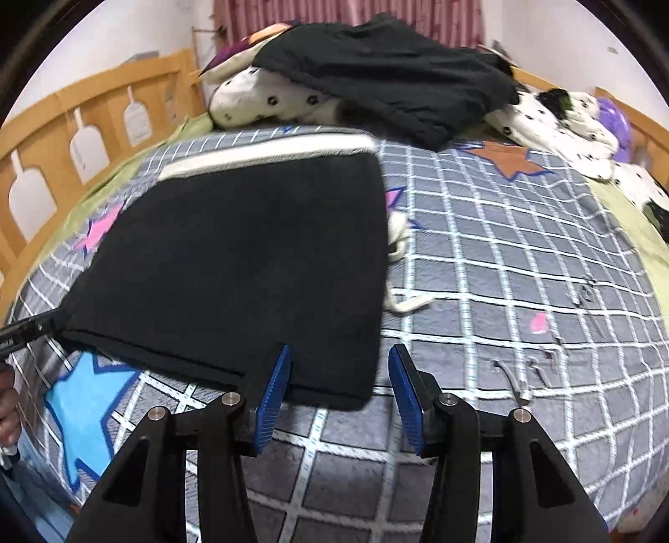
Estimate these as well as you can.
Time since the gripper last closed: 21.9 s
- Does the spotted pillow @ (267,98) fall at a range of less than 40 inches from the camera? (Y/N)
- Y.
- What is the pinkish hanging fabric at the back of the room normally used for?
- Covering a window
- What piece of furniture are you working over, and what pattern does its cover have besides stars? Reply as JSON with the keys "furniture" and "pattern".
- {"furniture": "bed", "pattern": "grid of light lines"}
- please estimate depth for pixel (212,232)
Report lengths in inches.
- 7.1 inches.
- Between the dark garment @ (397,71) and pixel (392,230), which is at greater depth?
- The dark garment @ (397,71).
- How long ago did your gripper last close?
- 21.9 s ago
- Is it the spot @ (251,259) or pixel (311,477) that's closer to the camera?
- Pixel (311,477).
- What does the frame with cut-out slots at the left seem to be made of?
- Light-coloured wood
